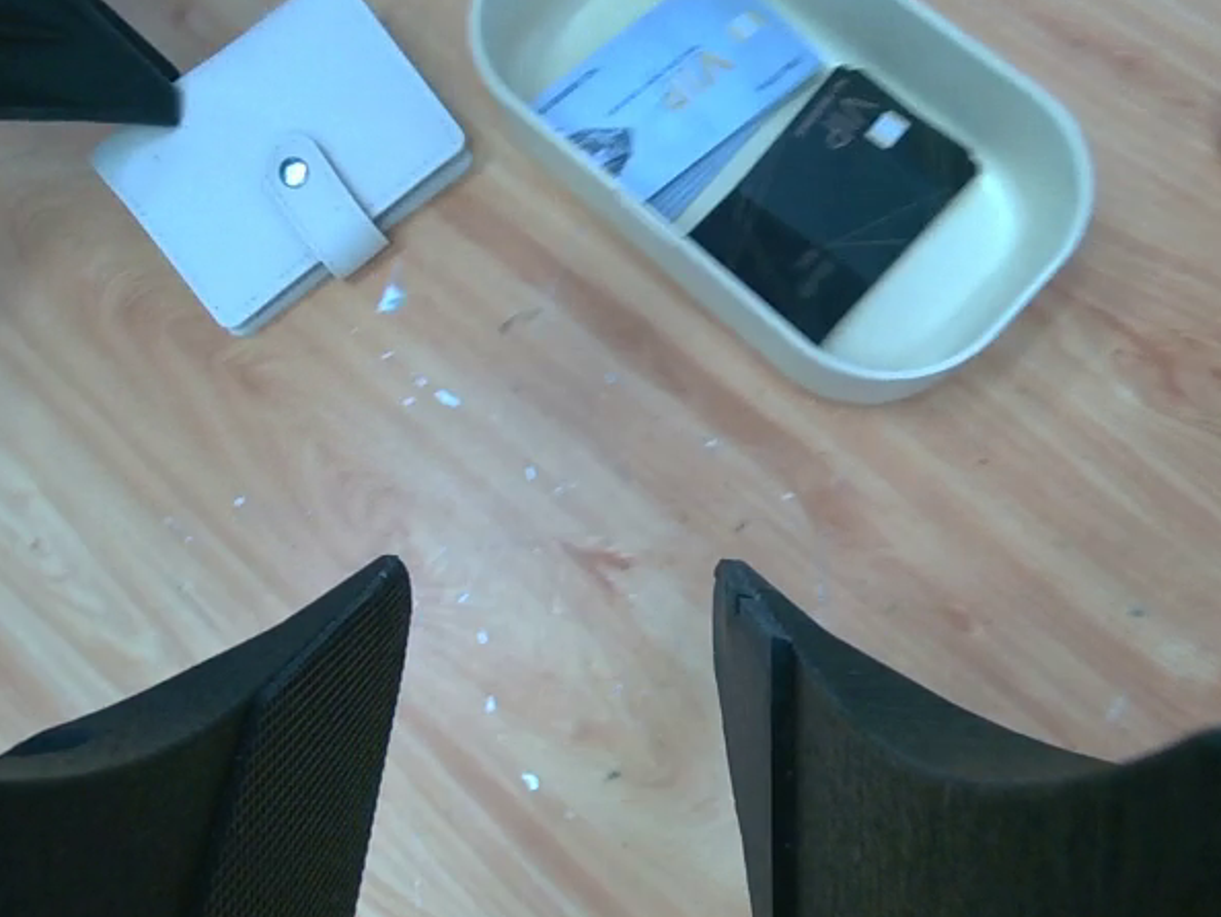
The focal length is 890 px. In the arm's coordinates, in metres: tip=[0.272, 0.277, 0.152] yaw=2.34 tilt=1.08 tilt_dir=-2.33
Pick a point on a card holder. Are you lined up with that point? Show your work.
Card holder: at (311, 151)
Spot straight below the gripper: (614, 616)
Gap right in the image ≈ -0.096 m
Gap up in the image ≈ 0.148 m
Image right, in the arm's axes = (cos(yaw), sin(yaw)) = (cos(2.34), sin(2.34)) = (-0.696, 0.718)
Image up, in the arm's axes = (-sin(yaw), cos(yaw)) = (-0.718, -0.696)
Move = gap right · image right + gap up · image up = -0.096 · (-0.696, 0.718) + 0.148 · (-0.718, -0.696) = (-0.039, -0.172) m
New position = tip + move = (0.272, 0.277) + (-0.039, -0.172) = (0.233, 0.105) m
Length of the move = √((-0.039)² + (-0.172)²) = 0.176 m
Lined up (within 0.02 m)? 0.176 ≥ 0.02, so no
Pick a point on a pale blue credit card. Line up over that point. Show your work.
Pale blue credit card: at (667, 95)
Spot straight below the gripper: (614, 616)
Gap right in the image ≈ 0.019 m
Gap up in the image ≈ 0.169 m
Image right, in the arm's axes = (cos(yaw), sin(yaw)) = (cos(2.34), sin(2.34)) = (-0.696, 0.718)
Image up, in the arm's axes = (-sin(yaw), cos(yaw)) = (-0.718, -0.696)
Move = gap right · image right + gap up · image up = 0.019 · (-0.696, 0.718) + 0.169 · (-0.718, -0.696) = (-0.135, -0.104) m
New position = tip + move = (0.272, 0.277) + (-0.135, -0.104) = (0.137, 0.173) m
Length of the move = √((-0.135)² + (-0.104)²) = 0.170 m
Lined up before the move (within 0.02 m)? 0.170 ≥ 0.02, so no
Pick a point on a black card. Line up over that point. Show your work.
Black card: at (862, 173)
Spot straight below the gripper: (614, 616)
Gap right in the image ≈ 0.081 m
Gap up in the image ≈ 0.139 m
Image right, in the arm's axes = (cos(yaw), sin(yaw)) = (cos(2.34), sin(2.34)) = (-0.696, 0.718)
Image up, in the arm's axes = (-sin(yaw), cos(yaw)) = (-0.718, -0.696)
Move = gap right · image right + gap up · image up = 0.081 · (-0.696, 0.718) + 0.139 · (-0.718, -0.696) = (-0.156, -0.039) m
New position = tip + move = (0.272, 0.277) + (-0.156, -0.039) = (0.116, 0.238) m
Length of the move = √((-0.156)² + (-0.039)²) = 0.161 m
Lined up before the move (within 0.02 m)? 0.161 ≥ 0.02, so no
